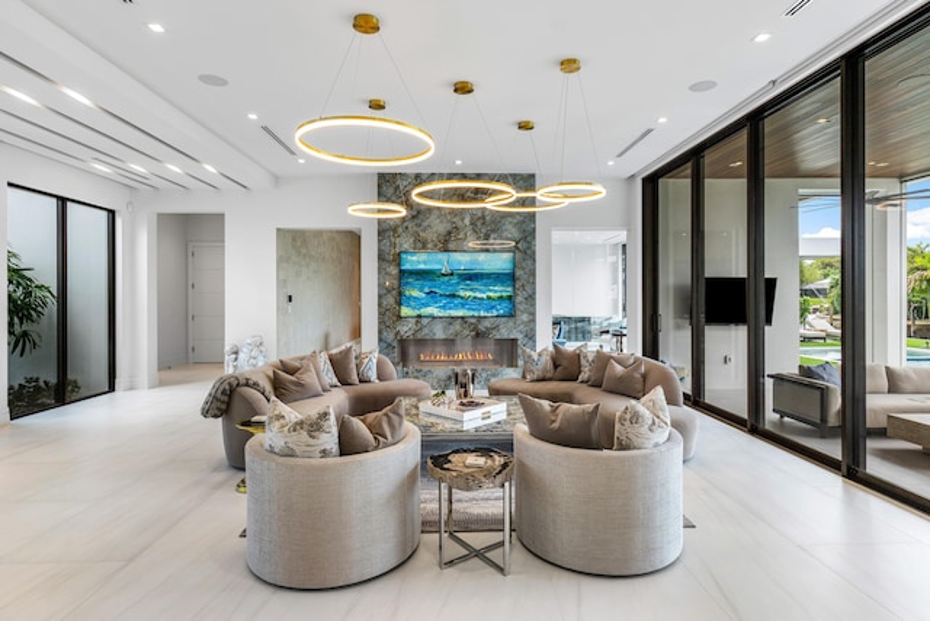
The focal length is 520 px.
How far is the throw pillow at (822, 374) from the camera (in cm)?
445.7
